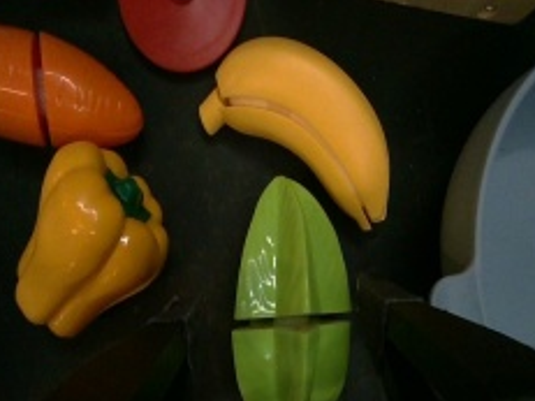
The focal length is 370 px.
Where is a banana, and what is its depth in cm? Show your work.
Position in the image: (318, 114)
Edge pixels: (221, 67), (387, 169)
Apparent size = sqrt((387 - 221)^2 + (169 - 67)^2) = 195 px
Physical size ≈ 7.7 cm
Depth = focal length * physical size / apparent size = 370 * 7.7 / 195 = 14.6 cm
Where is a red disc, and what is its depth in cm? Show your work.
Position in the image: (181, 3)
Edge pixels: (121, 17), (244, 17)
Apparent size = 244 - 121 = 123 px
Physical size ≈ 5.5 cm
Depth = focal length * physical size / apparent size = 370 * 5.5 / 123 = 16.5 cm
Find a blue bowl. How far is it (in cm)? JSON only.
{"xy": [512, 188], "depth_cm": 18.1}
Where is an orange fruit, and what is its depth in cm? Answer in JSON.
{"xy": [47, 86], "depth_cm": 13.7}
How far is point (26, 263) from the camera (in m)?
0.132
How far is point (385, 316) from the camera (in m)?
0.119
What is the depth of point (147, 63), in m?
0.173
